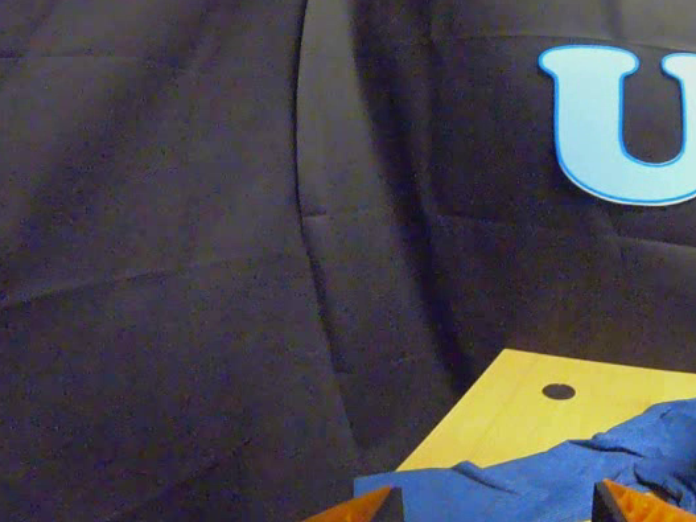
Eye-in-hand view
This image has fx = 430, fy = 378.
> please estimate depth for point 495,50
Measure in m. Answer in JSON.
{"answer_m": 0.650}
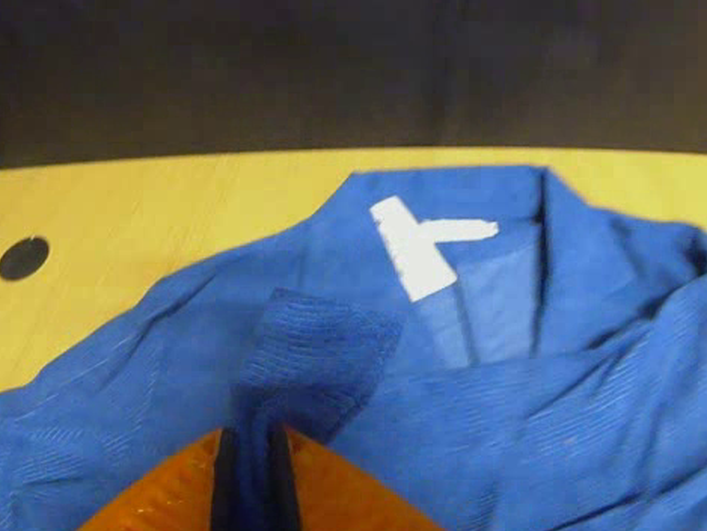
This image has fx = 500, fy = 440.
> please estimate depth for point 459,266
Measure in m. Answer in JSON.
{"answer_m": 0.327}
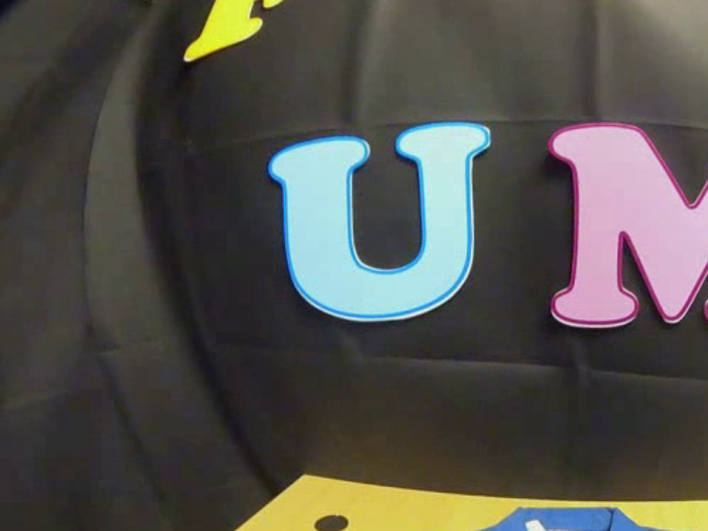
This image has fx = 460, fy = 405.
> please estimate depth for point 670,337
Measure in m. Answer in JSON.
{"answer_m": 0.479}
